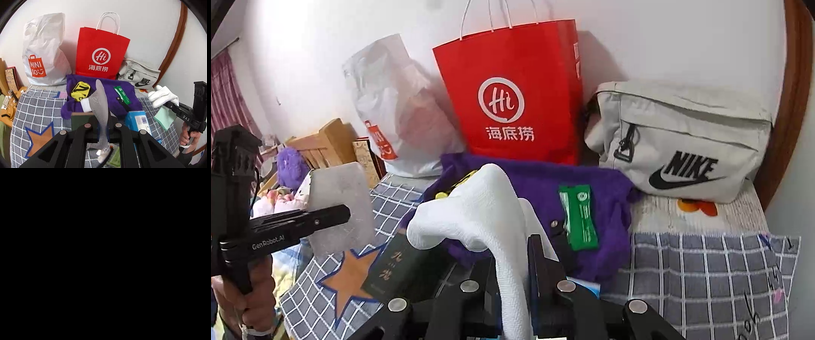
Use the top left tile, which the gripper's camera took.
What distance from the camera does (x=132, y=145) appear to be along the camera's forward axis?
49 mm

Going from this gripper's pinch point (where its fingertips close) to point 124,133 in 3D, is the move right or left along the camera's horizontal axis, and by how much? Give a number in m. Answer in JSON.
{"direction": "right", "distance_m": 0.021}

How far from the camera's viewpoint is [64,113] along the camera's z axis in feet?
0.80

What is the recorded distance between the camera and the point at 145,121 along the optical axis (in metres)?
0.27

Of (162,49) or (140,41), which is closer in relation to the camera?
(140,41)

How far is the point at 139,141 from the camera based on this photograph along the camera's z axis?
5.8cm

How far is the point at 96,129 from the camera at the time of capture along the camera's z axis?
75 millimetres

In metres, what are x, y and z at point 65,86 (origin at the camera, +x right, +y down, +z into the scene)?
(-0.180, -0.018, 0.367)

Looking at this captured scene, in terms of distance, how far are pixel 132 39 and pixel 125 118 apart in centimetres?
45.2

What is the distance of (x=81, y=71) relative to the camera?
390 mm

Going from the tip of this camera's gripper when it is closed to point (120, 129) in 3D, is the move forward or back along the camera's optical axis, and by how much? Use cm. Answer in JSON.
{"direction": "back", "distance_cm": 5.8}

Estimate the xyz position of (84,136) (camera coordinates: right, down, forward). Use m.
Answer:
(-0.017, 0.043, 0.064)

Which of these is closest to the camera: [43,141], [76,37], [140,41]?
[43,141]

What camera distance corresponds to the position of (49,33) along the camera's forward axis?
16.4cm

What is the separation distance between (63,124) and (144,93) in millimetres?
513

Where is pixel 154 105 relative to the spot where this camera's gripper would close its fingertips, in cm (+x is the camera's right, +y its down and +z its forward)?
(12.2, 0.2, 2.4)

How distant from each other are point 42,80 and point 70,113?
20.1cm

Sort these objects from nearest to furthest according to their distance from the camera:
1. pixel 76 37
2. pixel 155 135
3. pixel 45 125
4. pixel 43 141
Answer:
1. pixel 43 141
2. pixel 45 125
3. pixel 155 135
4. pixel 76 37

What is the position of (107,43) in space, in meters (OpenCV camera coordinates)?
(0.024, -0.198, 0.298)

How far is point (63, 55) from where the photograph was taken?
0.954ft

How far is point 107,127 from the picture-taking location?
3.15 inches

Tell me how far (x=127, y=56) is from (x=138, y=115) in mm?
388

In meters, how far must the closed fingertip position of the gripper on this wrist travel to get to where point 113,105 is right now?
0.24

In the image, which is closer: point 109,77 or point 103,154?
point 103,154

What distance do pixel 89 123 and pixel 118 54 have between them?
0.34 m

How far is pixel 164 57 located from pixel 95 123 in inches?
31.68

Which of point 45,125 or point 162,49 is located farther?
point 162,49
